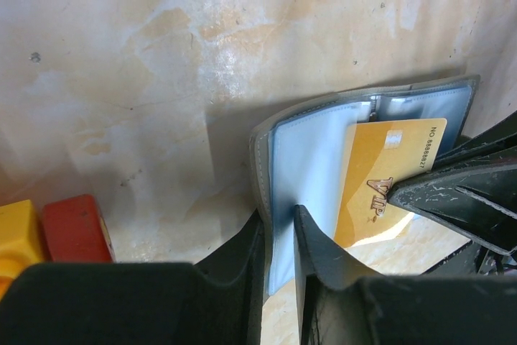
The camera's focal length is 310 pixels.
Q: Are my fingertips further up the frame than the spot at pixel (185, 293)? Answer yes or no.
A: Yes.
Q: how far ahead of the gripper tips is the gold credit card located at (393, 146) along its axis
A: Roughly 34 millimetres.
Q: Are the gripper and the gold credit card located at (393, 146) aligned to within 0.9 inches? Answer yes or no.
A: no
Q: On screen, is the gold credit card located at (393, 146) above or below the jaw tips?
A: Above.
